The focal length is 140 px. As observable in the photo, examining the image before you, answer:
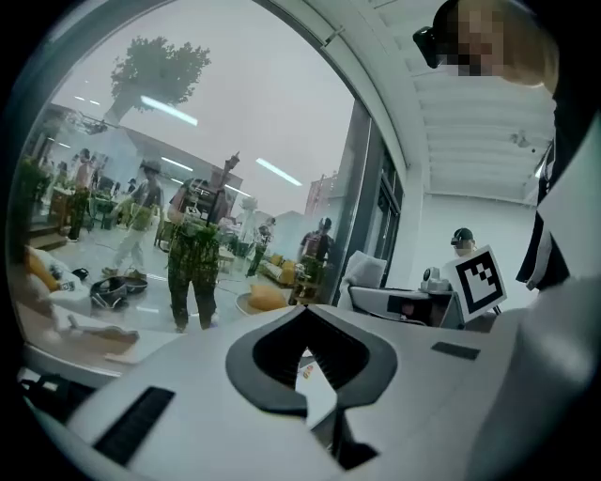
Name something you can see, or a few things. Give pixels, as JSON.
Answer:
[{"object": "glass", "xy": [189, 142]}]

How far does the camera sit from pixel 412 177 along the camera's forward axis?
1.532m

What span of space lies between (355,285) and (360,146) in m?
1.317

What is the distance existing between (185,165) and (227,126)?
0.282 m

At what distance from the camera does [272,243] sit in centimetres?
76.4

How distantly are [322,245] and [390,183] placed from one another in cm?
95.8

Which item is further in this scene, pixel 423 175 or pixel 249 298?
pixel 423 175

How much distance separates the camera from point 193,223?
1.665ft

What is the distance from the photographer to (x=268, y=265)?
743 millimetres

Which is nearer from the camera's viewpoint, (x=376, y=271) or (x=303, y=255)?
(x=376, y=271)

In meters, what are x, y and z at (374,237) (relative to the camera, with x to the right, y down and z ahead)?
(0.678, 0.001, 1.248)

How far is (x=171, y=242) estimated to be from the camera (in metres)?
0.444

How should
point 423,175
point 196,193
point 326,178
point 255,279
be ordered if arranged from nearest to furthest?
point 196,193
point 255,279
point 326,178
point 423,175

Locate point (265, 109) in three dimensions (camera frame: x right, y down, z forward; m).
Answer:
(-0.207, -0.721, 0.625)

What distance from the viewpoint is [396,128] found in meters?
1.112

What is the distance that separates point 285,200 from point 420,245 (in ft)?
8.534

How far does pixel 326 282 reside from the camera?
0.933 meters

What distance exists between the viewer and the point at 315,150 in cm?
90.3
